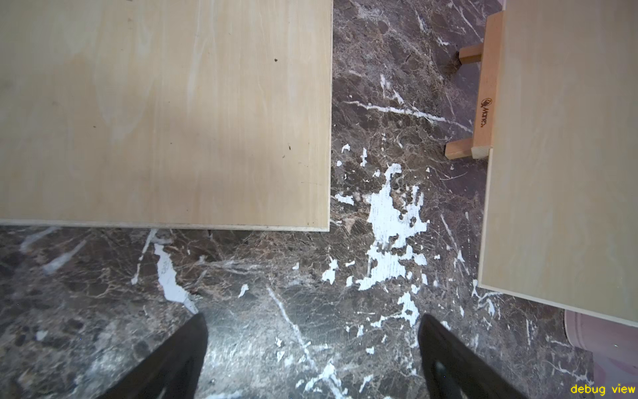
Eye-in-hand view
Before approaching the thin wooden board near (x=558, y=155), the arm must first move 256 mm right and 22 mm up.
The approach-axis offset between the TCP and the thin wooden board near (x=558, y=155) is 163 mm.
